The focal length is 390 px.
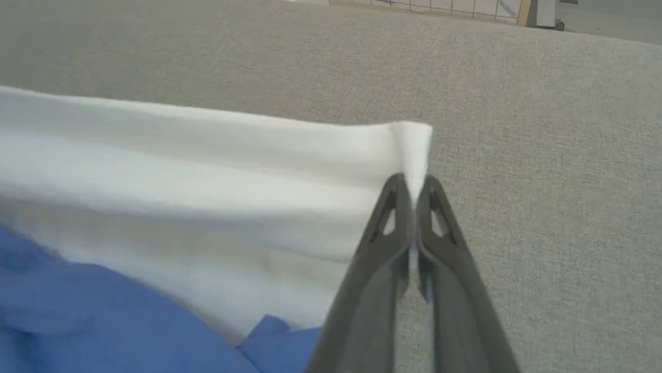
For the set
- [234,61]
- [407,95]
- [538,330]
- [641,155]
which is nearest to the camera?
[538,330]

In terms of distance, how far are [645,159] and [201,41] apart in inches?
14.74

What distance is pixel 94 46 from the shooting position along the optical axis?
395mm

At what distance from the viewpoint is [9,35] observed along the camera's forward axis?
1.460 ft

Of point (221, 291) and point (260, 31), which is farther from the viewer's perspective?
point (260, 31)

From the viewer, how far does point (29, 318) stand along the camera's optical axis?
20.9 centimetres

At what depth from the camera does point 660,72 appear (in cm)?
26.2

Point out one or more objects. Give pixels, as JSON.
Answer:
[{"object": "raised white band", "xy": [155, 168]}]

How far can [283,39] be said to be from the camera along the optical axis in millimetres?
354

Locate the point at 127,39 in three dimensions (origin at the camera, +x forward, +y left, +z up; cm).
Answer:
(39.4, 19.4, 14.2)

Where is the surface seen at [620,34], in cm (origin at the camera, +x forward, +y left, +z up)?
(78.8, -68.4, 35.8)

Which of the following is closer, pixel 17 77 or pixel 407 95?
pixel 407 95

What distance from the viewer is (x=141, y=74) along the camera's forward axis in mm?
352

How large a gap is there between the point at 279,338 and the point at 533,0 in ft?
2.79

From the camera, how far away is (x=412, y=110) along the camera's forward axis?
0.27 m

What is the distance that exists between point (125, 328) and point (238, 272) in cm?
5.4

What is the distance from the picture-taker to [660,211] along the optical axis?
19.6 centimetres

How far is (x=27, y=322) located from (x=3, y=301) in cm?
1.7
